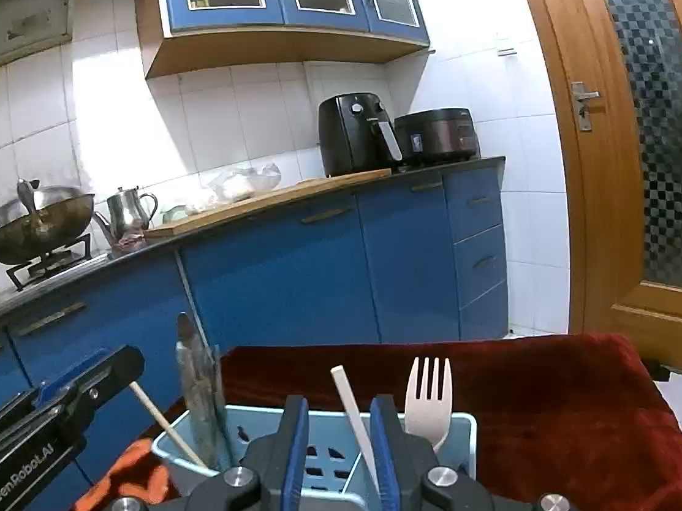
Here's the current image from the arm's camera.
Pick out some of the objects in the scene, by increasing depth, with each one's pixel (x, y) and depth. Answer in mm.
silver fork: [428, 406]; 195 mm
white plastic stick: [338, 374]; 206 mm
wooden cutting board: [309, 188]; 825 mm
clear plastic bag: [202, 199]; 896 mm
silver metal kettle: [127, 214]; 934 mm
clear plastic bag: [231, 185]; 934 mm
black air fryer: [356, 134]; 1115 mm
black air fryer: [443, 135]; 1213 mm

